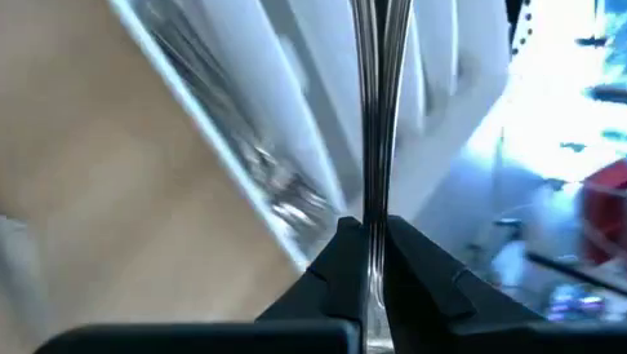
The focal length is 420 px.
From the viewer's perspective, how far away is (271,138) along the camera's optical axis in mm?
285

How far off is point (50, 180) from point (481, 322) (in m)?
0.214

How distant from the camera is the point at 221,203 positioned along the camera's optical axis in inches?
10.95

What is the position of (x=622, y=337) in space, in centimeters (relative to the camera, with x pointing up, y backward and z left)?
(-1.3, -3.3, -2.6)

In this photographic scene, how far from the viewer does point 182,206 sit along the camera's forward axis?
0.852 ft

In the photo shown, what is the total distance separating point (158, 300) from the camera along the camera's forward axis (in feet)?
0.877

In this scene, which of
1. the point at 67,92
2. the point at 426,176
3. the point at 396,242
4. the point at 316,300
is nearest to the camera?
the point at 316,300

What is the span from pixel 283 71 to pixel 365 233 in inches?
8.03

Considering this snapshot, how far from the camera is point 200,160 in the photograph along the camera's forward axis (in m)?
0.259

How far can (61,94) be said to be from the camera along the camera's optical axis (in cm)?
19.9

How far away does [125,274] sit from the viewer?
0.813ft

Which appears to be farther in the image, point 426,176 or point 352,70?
point 426,176

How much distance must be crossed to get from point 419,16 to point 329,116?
123mm

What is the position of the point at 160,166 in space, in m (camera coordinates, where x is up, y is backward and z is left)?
(0.006, -0.243, 0.087)

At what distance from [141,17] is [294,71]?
10.3 centimetres

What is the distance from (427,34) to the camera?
358mm

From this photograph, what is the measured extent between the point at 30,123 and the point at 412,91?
0.279 meters

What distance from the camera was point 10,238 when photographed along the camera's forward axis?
20.3 centimetres

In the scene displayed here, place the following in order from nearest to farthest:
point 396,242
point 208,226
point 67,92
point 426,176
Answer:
point 396,242 < point 67,92 < point 208,226 < point 426,176

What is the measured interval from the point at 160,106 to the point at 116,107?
0.023m

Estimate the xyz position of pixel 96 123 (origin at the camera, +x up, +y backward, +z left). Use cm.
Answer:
(2.7, -21.3, 10.8)

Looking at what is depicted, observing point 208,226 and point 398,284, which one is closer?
point 398,284
